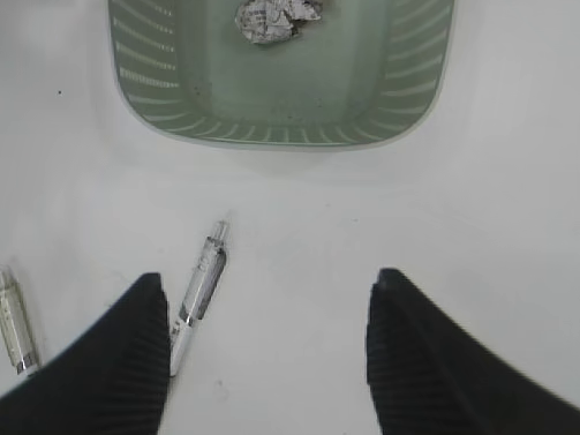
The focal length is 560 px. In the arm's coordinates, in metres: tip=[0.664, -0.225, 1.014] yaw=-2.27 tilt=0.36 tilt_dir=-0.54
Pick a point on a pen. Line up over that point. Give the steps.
Pen: pixel (212, 262)
Where the gripper would land: (278, 183)
Gap right in the image ≈ -0.039 m
Gap up in the image ≈ -0.046 m
Image right, in the arm's axes = (cos(yaw), sin(yaw)) = (cos(-2.27), sin(-2.27)) = (-0.644, -0.765)
Image up, in the arm's axes = (-sin(yaw), cos(yaw)) = (0.765, -0.644)
Move = gap right × image right + gap up × image up = -0.039 × (-0.644, -0.765) + (-0.046) × (0.765, -0.644) = (-0.010, 0.059) m
Target = tip + move = (0.664, -0.225) + (-0.010, 0.059) = (0.654, -0.166) m
Length of the move = √((-0.010)² + 0.059²) = 0.060 m
Already lined up (within 0.02 m)? 0.060 ≥ 0.02, so no
